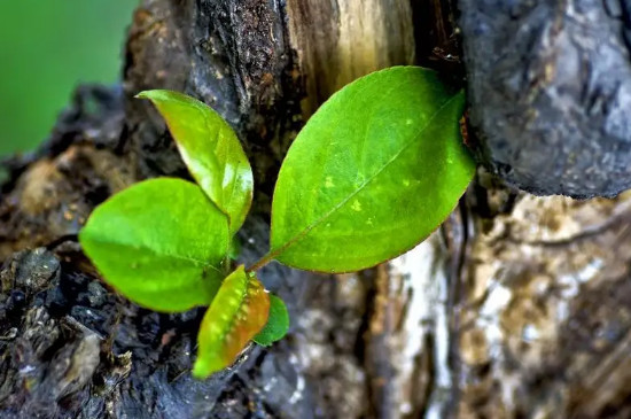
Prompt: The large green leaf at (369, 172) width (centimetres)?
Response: About 3.4 centimeters.

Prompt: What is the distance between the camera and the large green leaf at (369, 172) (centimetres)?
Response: Depth: 21.7 centimeters.

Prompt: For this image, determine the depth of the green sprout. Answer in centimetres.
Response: The camera is 21.8 centimeters from the green sprout.

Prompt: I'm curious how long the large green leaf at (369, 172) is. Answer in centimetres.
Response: Around 4.9 centimeters long.

